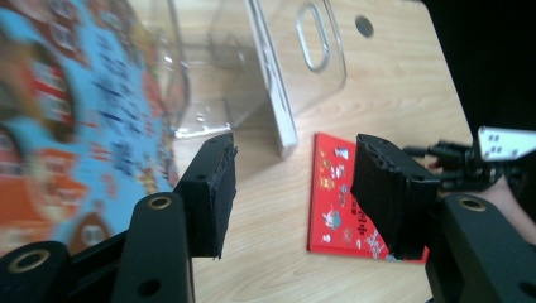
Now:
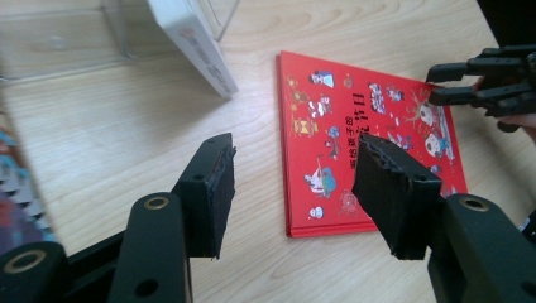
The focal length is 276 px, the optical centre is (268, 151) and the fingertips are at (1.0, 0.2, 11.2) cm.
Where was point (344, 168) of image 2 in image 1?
[347, 213]
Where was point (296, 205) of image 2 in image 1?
[315, 231]
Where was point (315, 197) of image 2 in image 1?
[327, 228]
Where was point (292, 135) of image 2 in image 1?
[318, 187]
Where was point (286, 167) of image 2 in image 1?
[311, 206]
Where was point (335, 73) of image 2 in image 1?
[350, 149]
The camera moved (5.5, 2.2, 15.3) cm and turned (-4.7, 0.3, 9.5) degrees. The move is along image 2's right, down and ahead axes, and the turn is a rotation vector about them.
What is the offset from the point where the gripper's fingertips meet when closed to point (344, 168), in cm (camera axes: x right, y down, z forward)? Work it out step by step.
In image 1: (347, 213)
Lens distortion: small
With the camera's turn undone = (347, 213) rotated by (4.7, -0.3, -9.5) degrees = (352, 176)
Shift in x = 352 − 344 = 8 px, too small to triangulate
Estimated depth ≈ 26.4 cm
Right of the camera = (x − centre x) × depth / focal length = (344 − 268) × 26.4 / 276 = 7.3 cm
Down from the camera = (y − centre y) × depth / focal length = (168 − 151) × 26.4 / 276 = 1.6 cm
Offset = (right, down, depth) − fingertips = (7.3, 1.6, 26.4) − (1.0, 0.2, 11.2) = (6.3, 1.4, 15.2) cm
Would closing now pinch that exact spot? no
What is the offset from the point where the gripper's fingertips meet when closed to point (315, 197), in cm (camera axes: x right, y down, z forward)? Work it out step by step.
In image 1: (327, 228)
Lens distortion: small, but there's too little parallax to triangulate reliably
Estimated depth ≈ 24.4 cm
Right of the camera = (x − centre x) × depth / focal length = (315 − 268) × 24.4 / 276 = 4.2 cm
Down from the camera = (y − centre y) × depth / focal length = (197 − 151) × 24.4 / 276 = 4.1 cm
Offset = (right, down, depth) − fingertips = (4.2, 4.1, 24.4) − (1.0, 0.2, 11.2) = (3.2, 3.9, 13.2) cm
Would closing now pinch that exact spot? no
